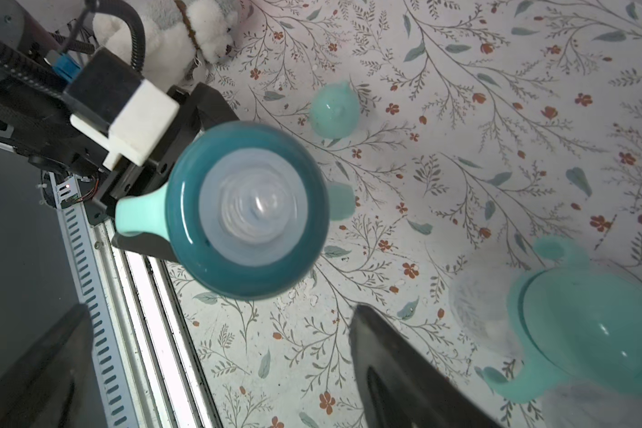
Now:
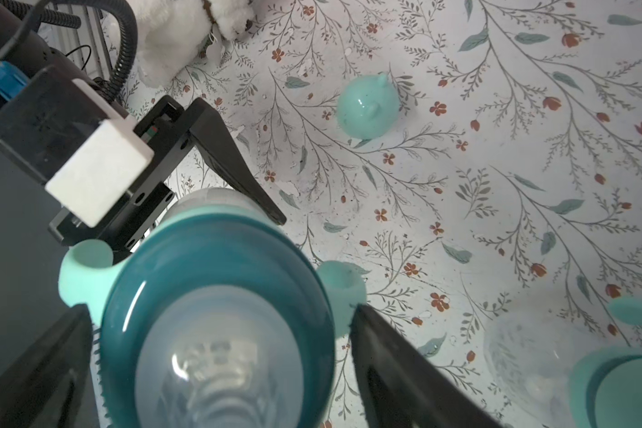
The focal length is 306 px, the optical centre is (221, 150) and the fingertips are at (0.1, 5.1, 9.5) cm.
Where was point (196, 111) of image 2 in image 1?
[200, 93]
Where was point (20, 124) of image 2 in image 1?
[87, 87]
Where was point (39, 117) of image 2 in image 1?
[100, 81]
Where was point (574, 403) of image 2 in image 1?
[511, 316]
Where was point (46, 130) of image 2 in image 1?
[106, 89]
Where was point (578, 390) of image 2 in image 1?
[512, 307]
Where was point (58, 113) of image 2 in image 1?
[112, 77]
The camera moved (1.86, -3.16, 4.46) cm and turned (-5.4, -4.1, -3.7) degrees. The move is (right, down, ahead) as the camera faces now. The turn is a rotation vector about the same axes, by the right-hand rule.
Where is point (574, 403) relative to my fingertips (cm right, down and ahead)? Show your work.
Same point in image 1: (511, 316)
Lens distortion: small
With the camera's turn undone = (511, 316) rotated by (5.4, 4.1, 3.7) degrees = (528, 310)
Parallax in y = 310 − 403 = -93 px
Pixels from centre = 310 − 150 = 160 px
Depth = (focal length × move down − pixels from centre × move ahead) / parallax = (306 × (-3.16) − 160 × 4.46) / (-93) = (-966.96 − 713.6) / (-93) = -1680.56 / (-93) = 18.1 cm
Right of the camera ≈ 20.9 cm
Down from the camera ≈ 14.0 cm
From the fingertips = (right, down, depth) − fingertips = (20.9, 14.0, 18.1) − (0.1, 5.1, 9.5) = (20.8, 8.9, 8.6) cm
Between the fingers? no
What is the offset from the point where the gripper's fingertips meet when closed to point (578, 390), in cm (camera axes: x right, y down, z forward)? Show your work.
Same point in image 1: (512, 307)
Lens distortion: small
With the camera's turn undone = (512, 307) rotated by (5.4, 4.1, 3.7) degrees = (531, 301)
Parallax in y = 301 − 390 = -89 px
Pixels from centre = 301 − 150 = 151 px
Depth = (focal length × move down − pixels from centre × move ahead) / parallax = (306 × (-3.16) − 151 × 4.46) / (-89) = (-966.96 − 673.46) / (-89) = -1640.42 / (-89) = 18.4 cm
Right of the camera ≈ 21.5 cm
Down from the camera ≈ 13.5 cm
From the fingertips = (right, down, depth) − fingertips = (21.5, 13.5, 18.4) − (0.1, 5.1, 9.5) = (21.4, 8.4, 8.9) cm
Between the fingers? no
